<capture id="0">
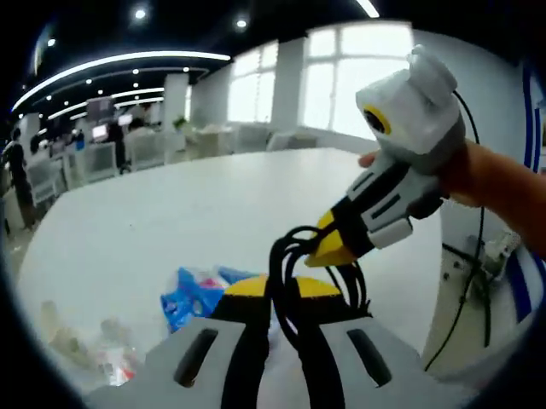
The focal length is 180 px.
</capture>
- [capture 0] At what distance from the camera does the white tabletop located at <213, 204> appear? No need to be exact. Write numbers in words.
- forty-nine centimetres
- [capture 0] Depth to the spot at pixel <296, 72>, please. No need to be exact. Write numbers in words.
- two hundred forty-four centimetres
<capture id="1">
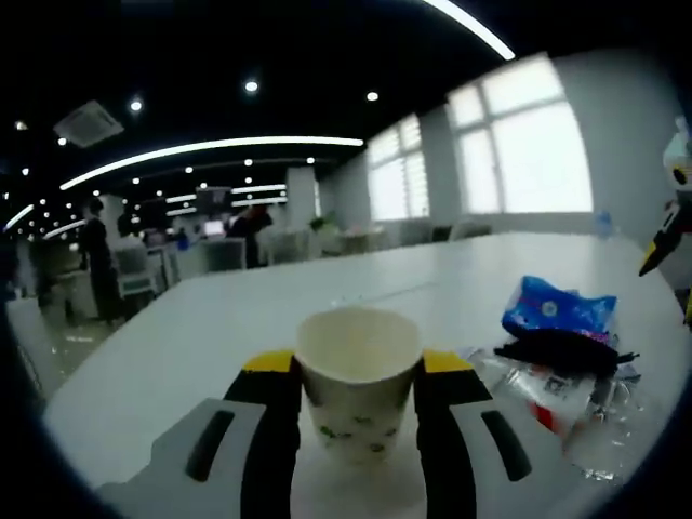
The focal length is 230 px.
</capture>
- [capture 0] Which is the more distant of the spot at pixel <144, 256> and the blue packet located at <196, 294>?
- the spot at pixel <144, 256>
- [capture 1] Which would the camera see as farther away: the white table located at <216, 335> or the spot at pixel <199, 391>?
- the white table located at <216, 335>
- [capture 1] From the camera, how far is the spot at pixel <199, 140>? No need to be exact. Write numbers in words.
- three hundred twenty-eight centimetres
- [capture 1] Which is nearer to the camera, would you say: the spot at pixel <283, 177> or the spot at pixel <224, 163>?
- the spot at pixel <224, 163>
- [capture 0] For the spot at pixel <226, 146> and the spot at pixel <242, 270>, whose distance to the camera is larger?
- the spot at pixel <226, 146>
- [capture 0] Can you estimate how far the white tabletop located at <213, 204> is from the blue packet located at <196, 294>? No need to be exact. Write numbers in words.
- thirty-four centimetres
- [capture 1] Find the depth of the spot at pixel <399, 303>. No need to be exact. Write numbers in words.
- thirty-eight centimetres
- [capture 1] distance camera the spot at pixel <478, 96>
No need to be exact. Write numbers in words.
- two hundred twelve centimetres
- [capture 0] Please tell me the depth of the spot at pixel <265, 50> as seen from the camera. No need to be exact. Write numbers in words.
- two hundred seventy-five centimetres
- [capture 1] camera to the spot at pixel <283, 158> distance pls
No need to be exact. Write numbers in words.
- four hundred eighty-one centimetres
